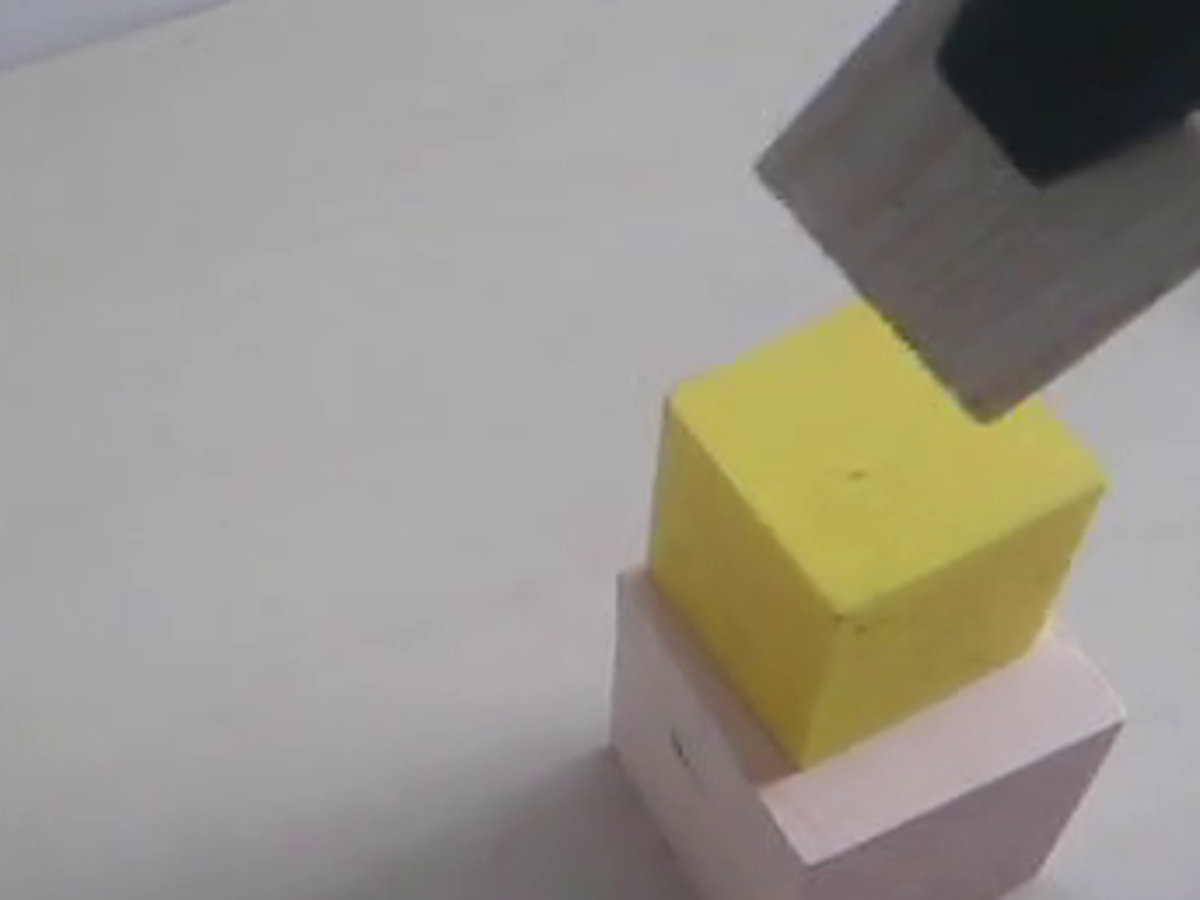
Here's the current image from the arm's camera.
From the viewpoint of this photo, the yellow cube at (862, 548) is 31.6cm away.
To fit around the yellow cube at (862, 548), the fingers should spread 8.4cm.
Between the small wooden cube at (823, 863) and the yellow cube at (862, 548), the distance is 7.2cm.
